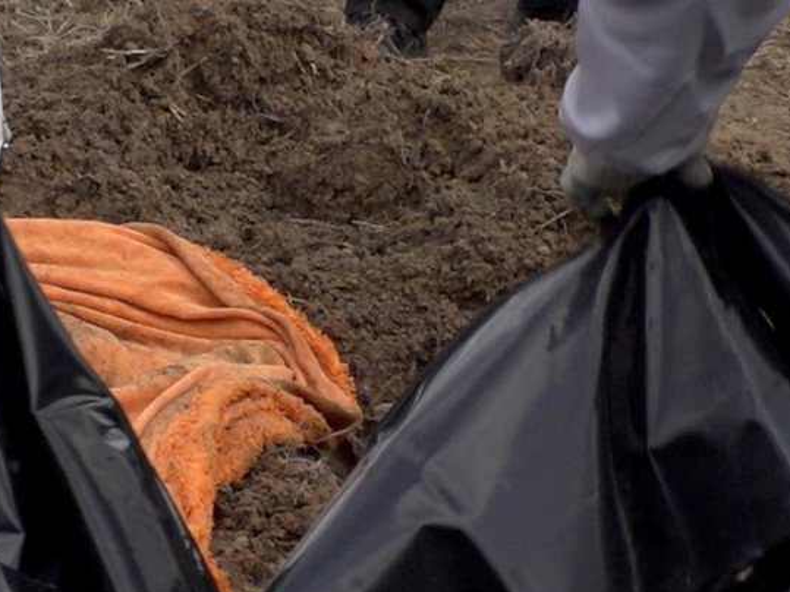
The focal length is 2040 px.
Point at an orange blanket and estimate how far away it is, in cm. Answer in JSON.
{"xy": [188, 353], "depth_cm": 225.5}
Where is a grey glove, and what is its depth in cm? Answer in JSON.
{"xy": [617, 182], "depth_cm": 160.7}
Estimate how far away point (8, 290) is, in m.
1.526
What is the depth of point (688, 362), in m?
1.512
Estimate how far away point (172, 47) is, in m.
2.861
